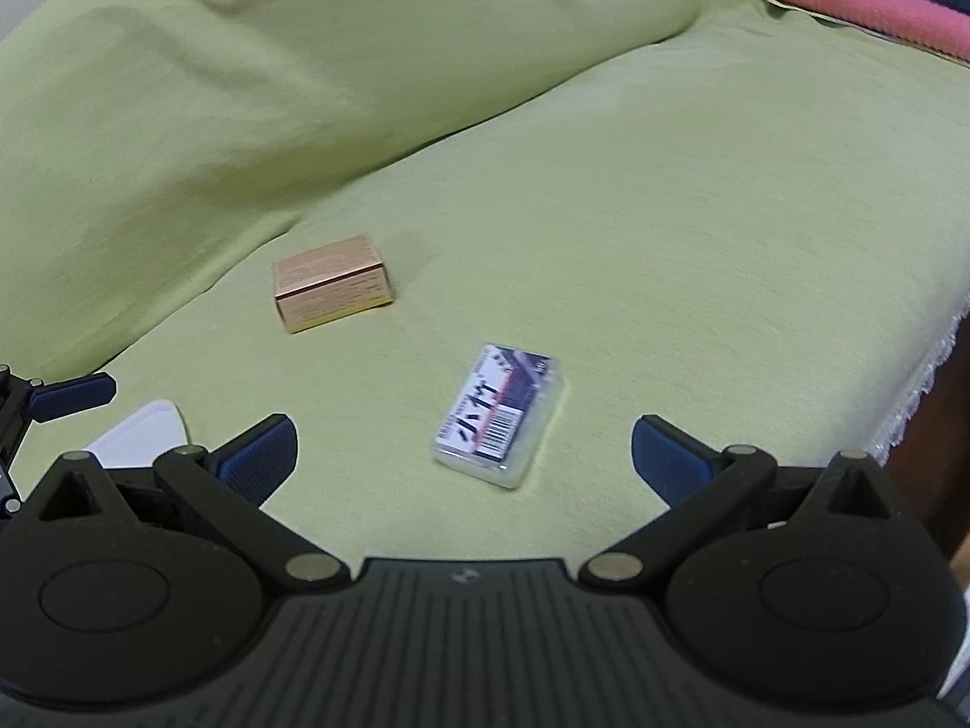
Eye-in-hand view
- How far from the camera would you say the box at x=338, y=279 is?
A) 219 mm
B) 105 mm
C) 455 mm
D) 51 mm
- C
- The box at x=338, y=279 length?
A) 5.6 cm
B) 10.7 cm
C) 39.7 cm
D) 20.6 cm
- B
